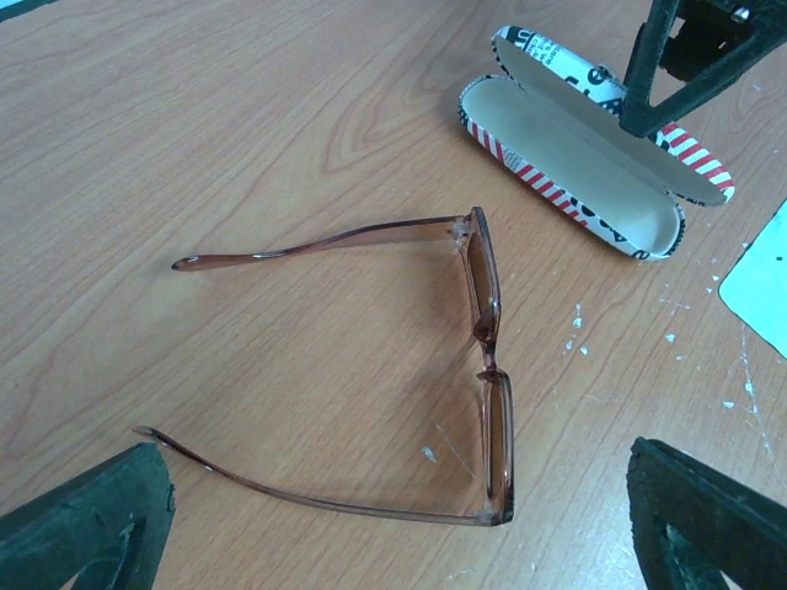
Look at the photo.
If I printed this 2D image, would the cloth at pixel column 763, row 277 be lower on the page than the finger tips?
no

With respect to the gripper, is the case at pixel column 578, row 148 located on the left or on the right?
right

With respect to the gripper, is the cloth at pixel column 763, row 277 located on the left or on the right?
right

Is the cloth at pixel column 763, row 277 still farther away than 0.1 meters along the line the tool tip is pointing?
yes

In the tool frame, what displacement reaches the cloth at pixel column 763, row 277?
right 0.24 meters, down 0.05 meters, forward 0.22 meters

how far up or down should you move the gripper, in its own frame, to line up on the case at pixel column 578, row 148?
up 0.03 meters

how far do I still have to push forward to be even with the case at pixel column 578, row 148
0.24 meters

